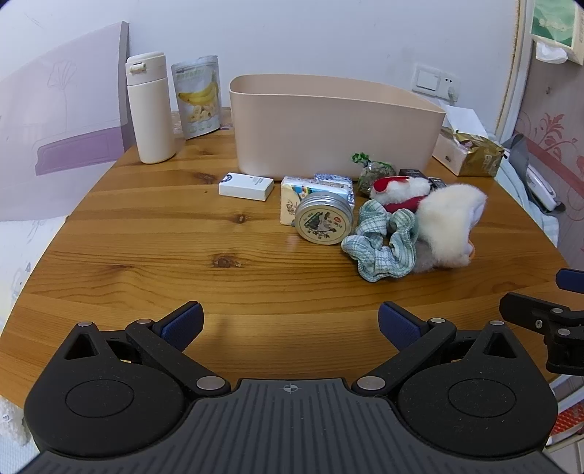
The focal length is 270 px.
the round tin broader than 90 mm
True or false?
false
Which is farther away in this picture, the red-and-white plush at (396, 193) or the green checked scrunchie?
The red-and-white plush is more distant.
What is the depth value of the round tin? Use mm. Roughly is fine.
It's roughly 238 mm from the lens.
